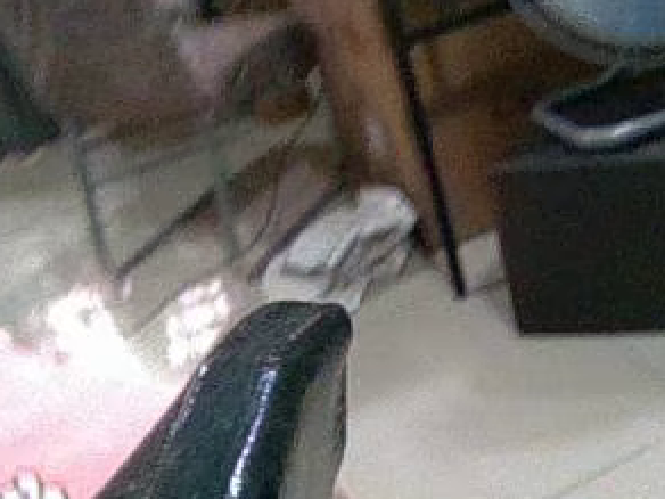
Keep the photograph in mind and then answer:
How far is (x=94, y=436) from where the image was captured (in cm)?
63.5

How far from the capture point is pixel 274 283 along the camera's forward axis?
163.8 cm

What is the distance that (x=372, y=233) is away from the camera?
1539mm

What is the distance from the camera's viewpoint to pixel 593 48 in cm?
116.1

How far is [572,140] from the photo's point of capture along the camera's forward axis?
1.18 m

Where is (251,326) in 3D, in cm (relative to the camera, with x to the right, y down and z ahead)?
(-0.8, 0.7, 9.1)

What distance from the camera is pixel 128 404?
666 millimetres

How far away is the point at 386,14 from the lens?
1.29 metres

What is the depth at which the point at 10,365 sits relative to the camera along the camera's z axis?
0.71 m

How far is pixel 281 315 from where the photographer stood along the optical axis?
93 millimetres
